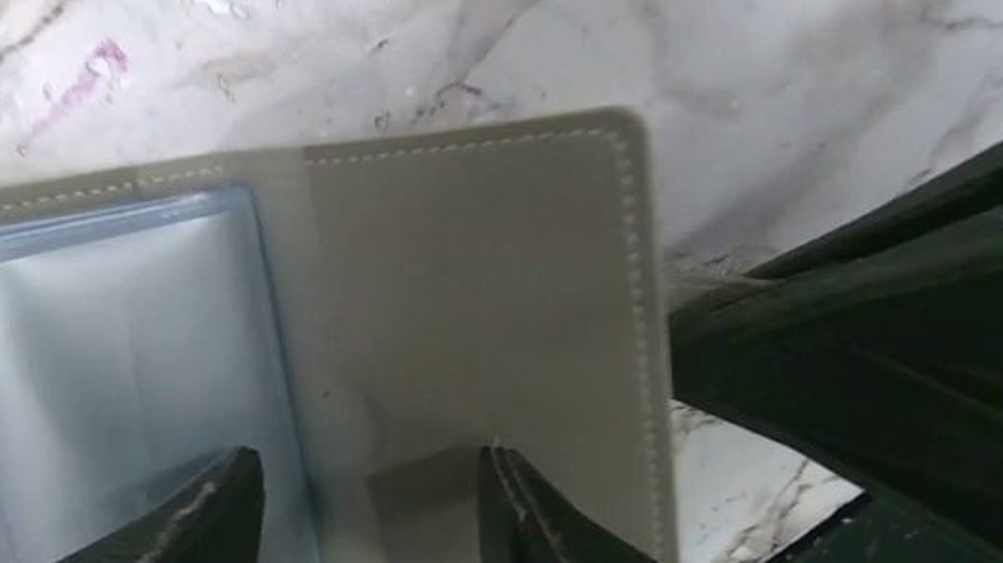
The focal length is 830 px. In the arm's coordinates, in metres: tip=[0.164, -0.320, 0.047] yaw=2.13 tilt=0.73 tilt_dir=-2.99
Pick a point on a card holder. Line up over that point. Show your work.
Card holder: at (436, 331)
Where the gripper would land: (349, 439)
Offset right in the image ≈ 0.012 m
Offset up in the image ≈ 0.023 m
Image right, in the arm's axes = (cos(yaw), sin(yaw)) = (cos(2.13), sin(2.13)) = (-0.531, 0.848)
Image up, in the arm's axes = (-sin(yaw), cos(yaw)) = (-0.848, -0.531)
Move = offset right × image right + offset up × image up = 0.012 × (-0.531, 0.848) + 0.023 × (-0.848, -0.531) = (-0.026, -0.002) m
New position = tip + move = (0.164, -0.320) + (-0.026, -0.002) = (0.138, -0.322) m
Distance to move = √((-0.026)² + (-0.002)²) = 0.026 m
Lined up before the move (within 0.02 m)? 0.026 ≥ 0.02, so no
